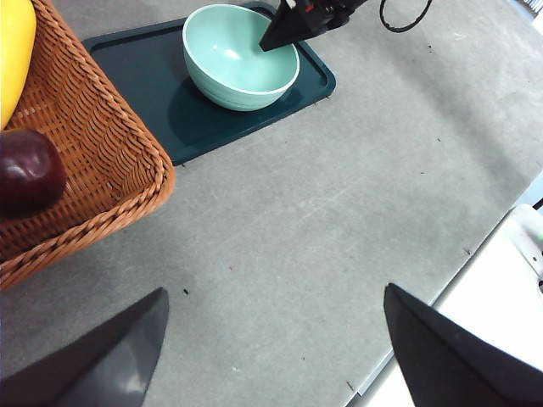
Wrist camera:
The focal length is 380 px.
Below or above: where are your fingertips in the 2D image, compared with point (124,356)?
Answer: above
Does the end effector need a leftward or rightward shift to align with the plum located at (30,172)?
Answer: left
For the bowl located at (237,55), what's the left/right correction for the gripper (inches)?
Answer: 1.9 to the left
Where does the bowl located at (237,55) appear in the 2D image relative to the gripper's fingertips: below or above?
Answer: above
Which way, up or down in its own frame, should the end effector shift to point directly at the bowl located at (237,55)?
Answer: up
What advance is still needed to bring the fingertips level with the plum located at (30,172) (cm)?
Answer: 14.0
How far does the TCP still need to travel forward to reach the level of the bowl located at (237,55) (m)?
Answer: 0.374
